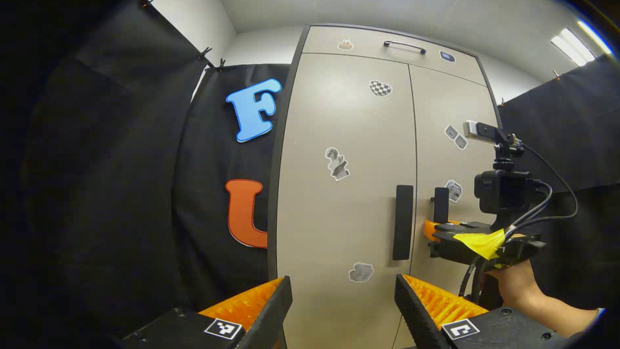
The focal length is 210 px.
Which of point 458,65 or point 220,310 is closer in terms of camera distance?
point 220,310

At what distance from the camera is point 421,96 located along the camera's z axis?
377 mm

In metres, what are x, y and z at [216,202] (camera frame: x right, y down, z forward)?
(-0.404, 0.123, 0.825)

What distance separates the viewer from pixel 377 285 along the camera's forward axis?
0.32m

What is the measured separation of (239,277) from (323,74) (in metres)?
0.88

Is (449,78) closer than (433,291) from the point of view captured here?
No

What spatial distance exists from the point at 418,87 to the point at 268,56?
1.16 metres

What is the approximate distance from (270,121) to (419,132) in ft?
2.29

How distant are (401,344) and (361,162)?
487mm

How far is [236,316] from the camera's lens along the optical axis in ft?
0.27

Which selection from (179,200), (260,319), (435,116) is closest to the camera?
(260,319)

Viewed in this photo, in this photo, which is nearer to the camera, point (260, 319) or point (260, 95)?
point (260, 319)

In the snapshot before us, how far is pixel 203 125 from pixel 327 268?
90.4 cm

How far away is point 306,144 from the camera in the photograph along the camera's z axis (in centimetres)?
36.8

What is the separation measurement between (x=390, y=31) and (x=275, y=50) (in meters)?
1.02

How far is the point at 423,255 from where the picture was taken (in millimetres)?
323

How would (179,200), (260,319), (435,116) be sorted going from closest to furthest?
(260,319) < (435,116) < (179,200)

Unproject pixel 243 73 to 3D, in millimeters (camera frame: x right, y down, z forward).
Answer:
(-385, -615, 971)

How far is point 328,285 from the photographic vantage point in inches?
12.85

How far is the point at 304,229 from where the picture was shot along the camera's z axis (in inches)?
13.55

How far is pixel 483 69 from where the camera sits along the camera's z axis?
0.39 meters

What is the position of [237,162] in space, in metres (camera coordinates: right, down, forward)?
(-0.317, -0.064, 0.871)

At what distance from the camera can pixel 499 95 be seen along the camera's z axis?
1150 millimetres
